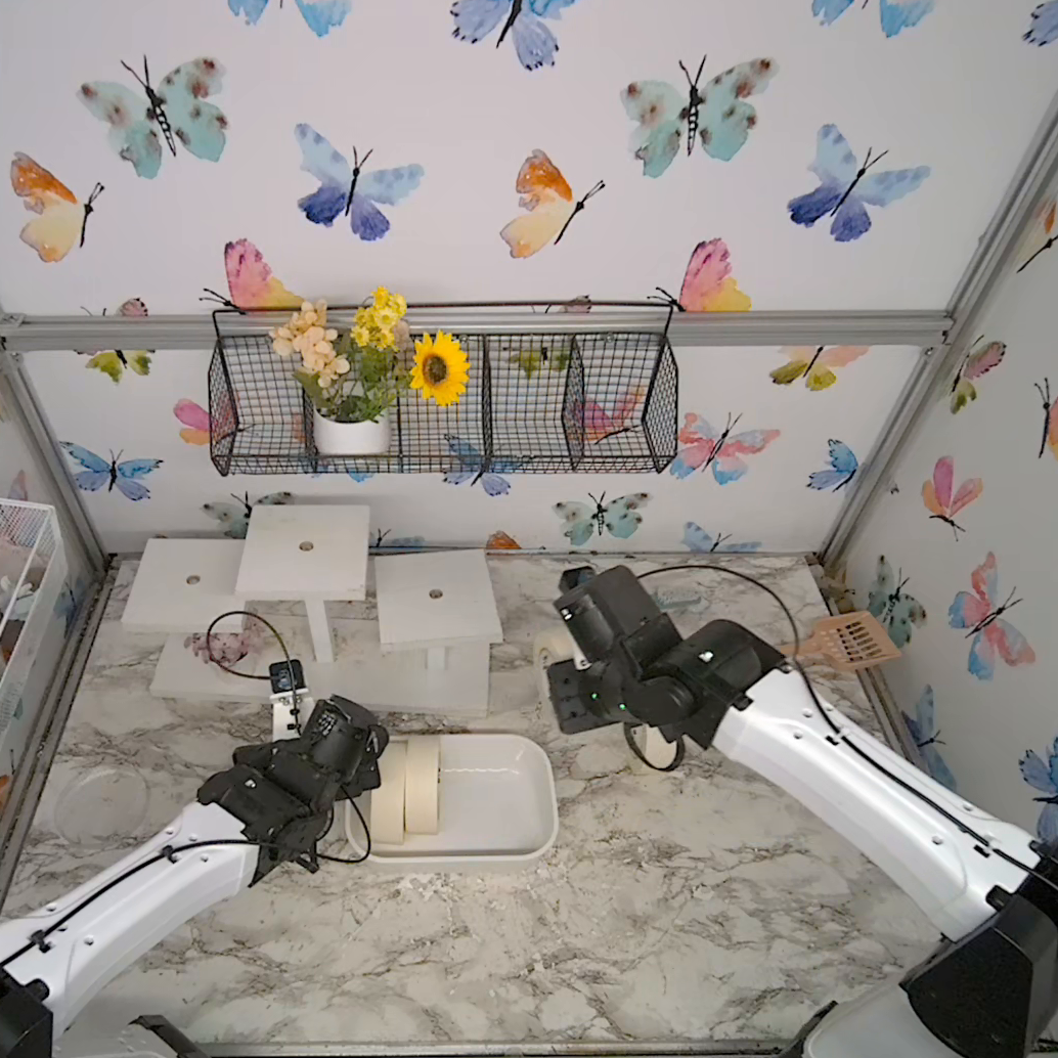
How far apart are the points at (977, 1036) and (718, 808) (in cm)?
51.1
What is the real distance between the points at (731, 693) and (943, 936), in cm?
18.3
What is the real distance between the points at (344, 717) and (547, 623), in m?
0.58
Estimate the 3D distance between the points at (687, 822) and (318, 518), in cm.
59.1
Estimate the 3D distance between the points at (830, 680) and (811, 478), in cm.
30.8
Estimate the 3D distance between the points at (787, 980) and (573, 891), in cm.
24.0
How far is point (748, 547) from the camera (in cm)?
126.8
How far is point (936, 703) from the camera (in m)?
1.03
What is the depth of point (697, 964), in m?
0.85
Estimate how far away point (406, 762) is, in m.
0.87
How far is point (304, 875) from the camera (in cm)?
90.9
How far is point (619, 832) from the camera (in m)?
0.94
